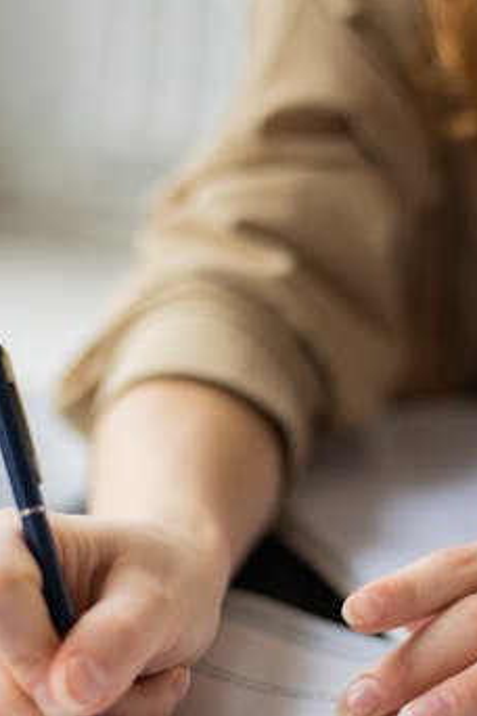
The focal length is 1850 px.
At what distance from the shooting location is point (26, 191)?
3.08 meters

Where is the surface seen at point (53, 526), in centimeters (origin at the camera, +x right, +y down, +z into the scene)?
(-6, 6, 64)

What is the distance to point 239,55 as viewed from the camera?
2.93 meters

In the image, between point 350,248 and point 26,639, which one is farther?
point 350,248

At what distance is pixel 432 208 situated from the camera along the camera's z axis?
114 centimetres

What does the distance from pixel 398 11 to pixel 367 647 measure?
17.8 inches

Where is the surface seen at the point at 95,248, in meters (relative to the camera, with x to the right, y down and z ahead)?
(-0.23, -0.18, 3.02)

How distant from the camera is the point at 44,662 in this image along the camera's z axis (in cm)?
59

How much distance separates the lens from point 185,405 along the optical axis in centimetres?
87

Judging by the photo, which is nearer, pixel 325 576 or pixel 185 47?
pixel 325 576

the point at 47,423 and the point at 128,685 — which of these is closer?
the point at 128,685

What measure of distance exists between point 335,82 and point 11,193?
211 centimetres

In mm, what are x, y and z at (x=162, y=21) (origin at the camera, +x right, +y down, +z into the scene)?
(-119, -521, 2908)

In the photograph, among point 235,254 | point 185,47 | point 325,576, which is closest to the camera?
point 325,576

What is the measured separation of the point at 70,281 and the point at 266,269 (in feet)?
6.24

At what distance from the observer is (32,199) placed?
3.08m

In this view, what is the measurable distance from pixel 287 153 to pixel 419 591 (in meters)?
0.38

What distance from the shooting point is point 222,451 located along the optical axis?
829mm

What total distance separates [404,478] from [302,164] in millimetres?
193

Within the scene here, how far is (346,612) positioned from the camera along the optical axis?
68 centimetres

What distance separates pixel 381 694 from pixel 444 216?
0.56 m

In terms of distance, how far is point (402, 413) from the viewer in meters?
1.05

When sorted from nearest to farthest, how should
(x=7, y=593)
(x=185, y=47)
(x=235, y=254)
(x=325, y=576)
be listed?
(x=7, y=593) < (x=325, y=576) < (x=235, y=254) < (x=185, y=47)
